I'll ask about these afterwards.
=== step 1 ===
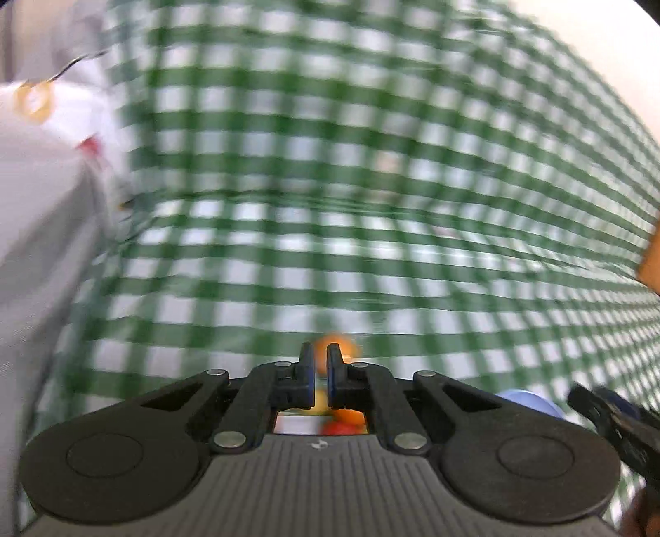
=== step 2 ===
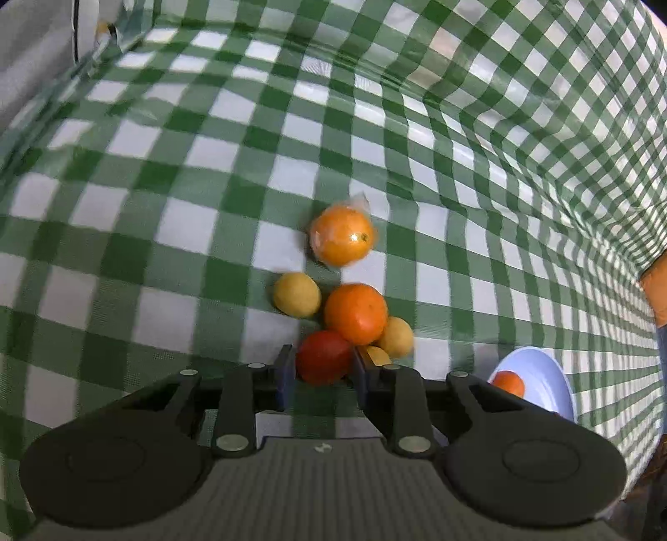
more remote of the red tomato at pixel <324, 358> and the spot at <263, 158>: The spot at <263, 158>.
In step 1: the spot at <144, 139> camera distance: 31.2 centimeters.
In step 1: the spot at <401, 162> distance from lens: 41.6 centimeters.
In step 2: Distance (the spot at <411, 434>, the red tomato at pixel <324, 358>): 8.5 centimeters.
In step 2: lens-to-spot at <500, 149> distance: 37.7 centimeters.
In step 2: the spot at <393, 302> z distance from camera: 21.8 centimeters.
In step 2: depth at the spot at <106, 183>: 15.5 centimeters.
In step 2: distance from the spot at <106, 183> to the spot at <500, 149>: 47.6 centimeters.
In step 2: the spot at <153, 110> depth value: 18.4 centimeters.
